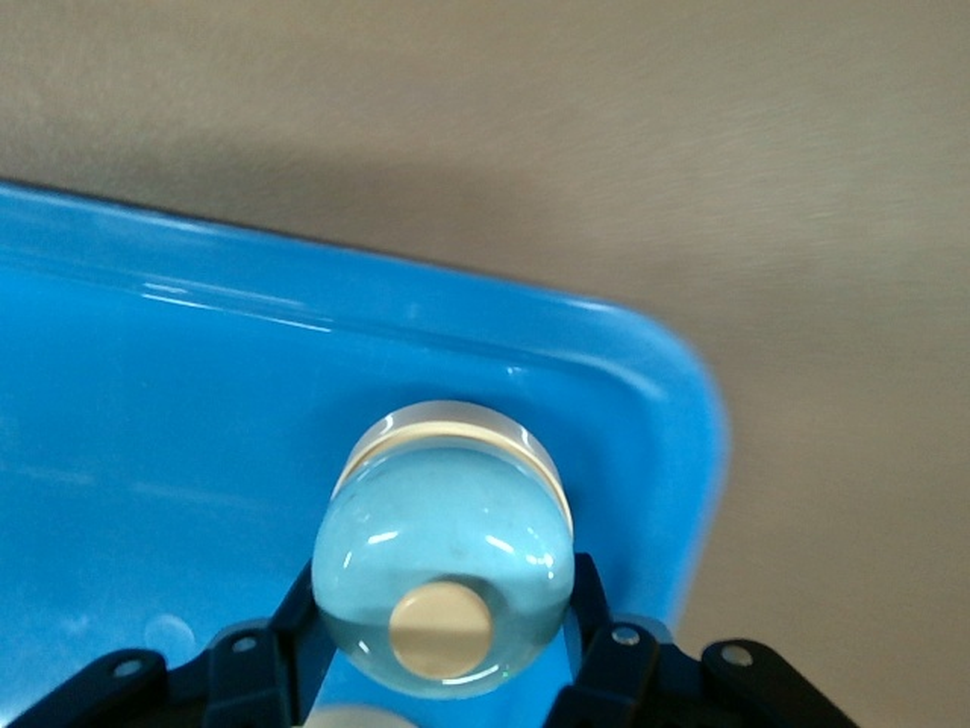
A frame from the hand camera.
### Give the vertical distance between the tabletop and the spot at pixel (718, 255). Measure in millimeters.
0

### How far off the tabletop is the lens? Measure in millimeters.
152

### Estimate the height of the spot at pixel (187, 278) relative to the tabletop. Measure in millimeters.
27

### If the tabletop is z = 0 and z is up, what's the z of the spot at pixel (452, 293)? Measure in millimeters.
30

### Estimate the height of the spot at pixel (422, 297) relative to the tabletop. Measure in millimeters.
29

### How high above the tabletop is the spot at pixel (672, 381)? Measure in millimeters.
30

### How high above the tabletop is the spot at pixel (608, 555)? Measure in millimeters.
17

